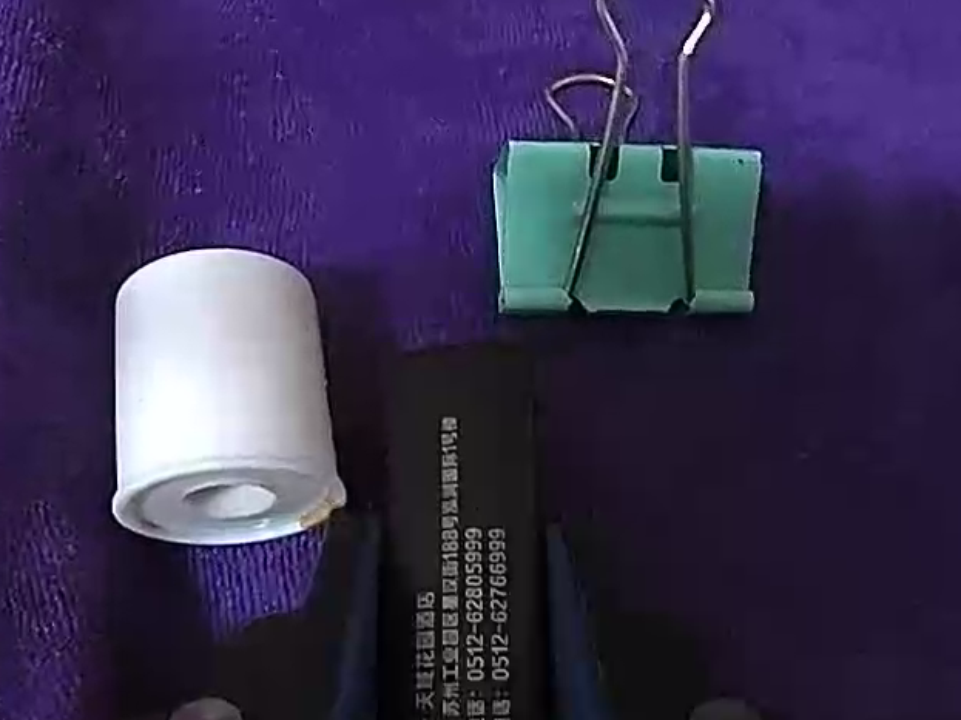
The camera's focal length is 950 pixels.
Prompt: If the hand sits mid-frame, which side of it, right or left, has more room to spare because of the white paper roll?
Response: right

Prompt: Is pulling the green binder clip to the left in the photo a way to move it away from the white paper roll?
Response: no

